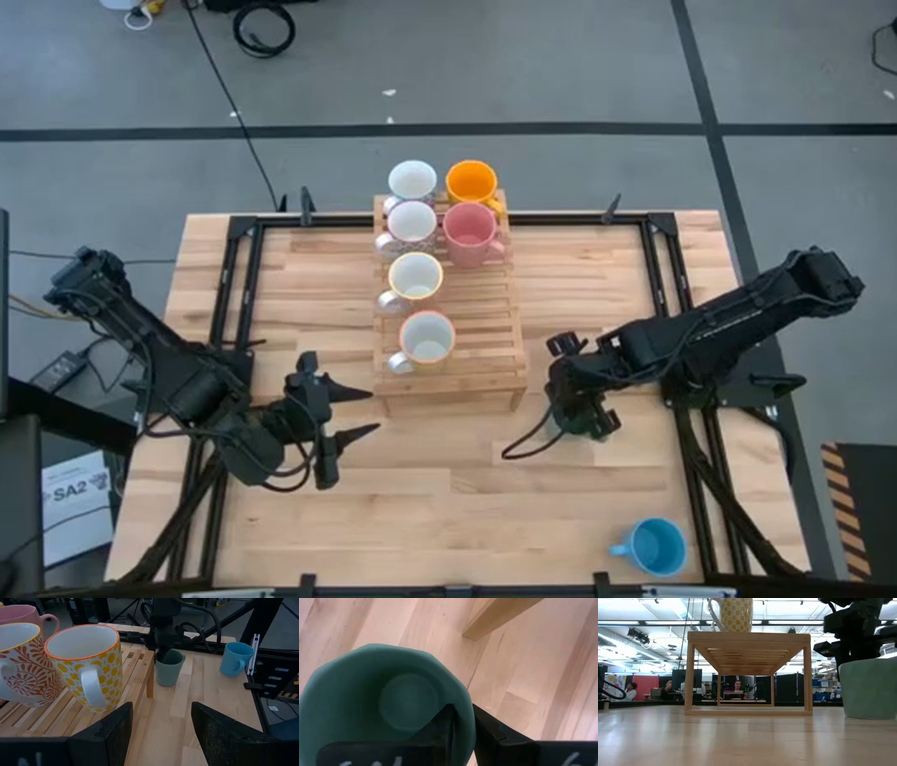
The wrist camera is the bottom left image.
Tell me whether the yellow-dotted mug near (88, 664) is left or right of the end effector.
Options: right | left
left
quick one: wrist camera frame, up or down for the fingers to point at the yellow-dotted mug near (88, 664)
Options: down | up
up
With 100mm more along my pointing direction, would I still be short of the yellow-dotted mug near (88, 664)?
Options: Yes | No
No
